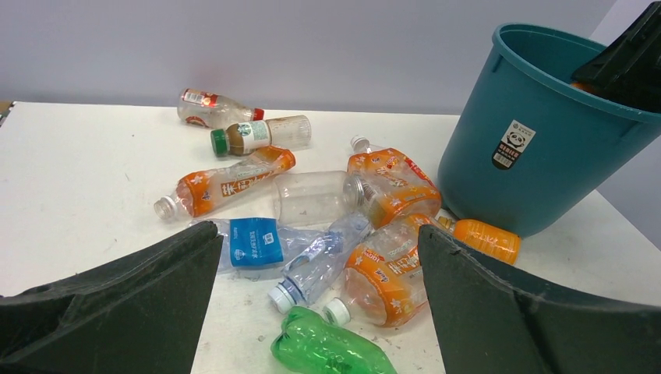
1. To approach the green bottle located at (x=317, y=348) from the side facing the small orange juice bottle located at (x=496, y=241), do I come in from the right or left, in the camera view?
Right.
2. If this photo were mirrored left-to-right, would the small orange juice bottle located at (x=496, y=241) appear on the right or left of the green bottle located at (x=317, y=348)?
Left.
